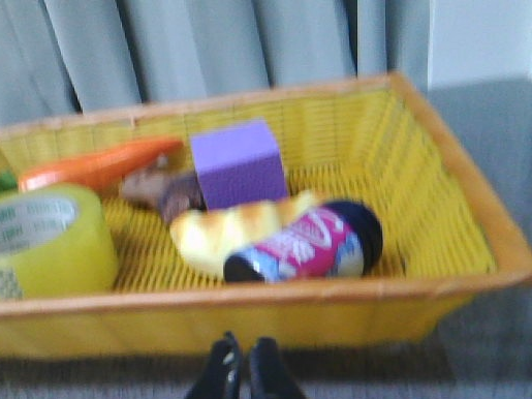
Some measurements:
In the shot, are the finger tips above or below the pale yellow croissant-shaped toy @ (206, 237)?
below
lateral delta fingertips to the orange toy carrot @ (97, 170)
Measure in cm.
12 centimeters to the left
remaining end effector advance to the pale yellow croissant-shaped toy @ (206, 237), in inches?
8 inches
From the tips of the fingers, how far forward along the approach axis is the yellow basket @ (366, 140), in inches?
13 inches
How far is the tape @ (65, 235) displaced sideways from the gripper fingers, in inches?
4 inches to the left
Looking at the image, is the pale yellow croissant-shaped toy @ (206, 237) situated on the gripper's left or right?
left
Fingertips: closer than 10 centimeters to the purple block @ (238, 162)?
no
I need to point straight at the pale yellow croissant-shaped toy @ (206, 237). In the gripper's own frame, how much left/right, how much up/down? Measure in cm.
2 centimeters to the left / 4 centimeters down
